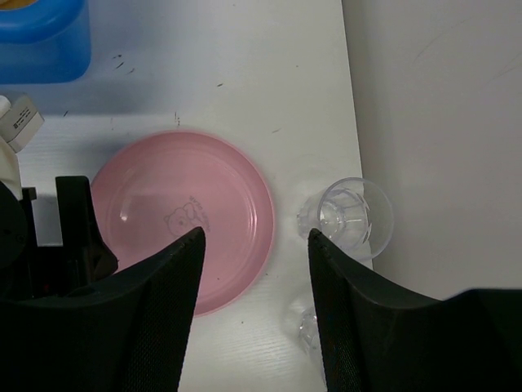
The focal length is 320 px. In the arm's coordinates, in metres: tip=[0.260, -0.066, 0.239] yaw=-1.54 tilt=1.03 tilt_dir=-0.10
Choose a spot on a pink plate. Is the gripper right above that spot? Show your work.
Pink plate: at (174, 183)
Going straight down, the gripper lands at: (220, 238)
Gap right in the image ≈ -0.053 m
Gap up in the image ≈ 0.060 m
Image right, in the arm's axes = (cos(yaw), sin(yaw)) = (cos(-1.54), sin(-1.54)) = (0.031, -1.000)
Image up, in the arm's axes = (-sin(yaw), cos(yaw)) = (1.000, 0.031)
Move = gap right × image right + gap up × image up = -0.053 × (0.031, -1.000) + 0.060 × (1.000, 0.031) = (0.058, 0.055) m
New position = tip + move = (0.260, -0.066) + (0.058, 0.055) = (0.318, -0.011) m
Length of the move = √(0.058² + 0.055²) = 0.080 m
Lined up (within 0.02 m)? 0.080 ≥ 0.02, so no
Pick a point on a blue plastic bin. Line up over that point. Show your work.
Blue plastic bin: at (46, 34)
Going straight down, the gripper lands at: (220, 238)
Gap right in the image ≈ -0.135 m
Gap up in the image ≈ 0.136 m
Image right, in the arm's axes = (cos(yaw), sin(yaw)) = (cos(-1.54), sin(-1.54)) = (0.031, -1.000)
Image up, in the arm's axes = (-sin(yaw), cos(yaw)) = (1.000, 0.031)
Move = gap right × image right + gap up × image up = -0.135 × (0.031, -1.000) + 0.136 × (1.000, 0.031) = (0.132, 0.139) m
New position = tip + move = (0.260, -0.066) + (0.132, 0.139) = (0.392, 0.073) m
Length of the move = √(0.132² + 0.139²) = 0.192 m
Lined up to begin with (within 0.02 m)? 0.192 ≥ 0.02, so no
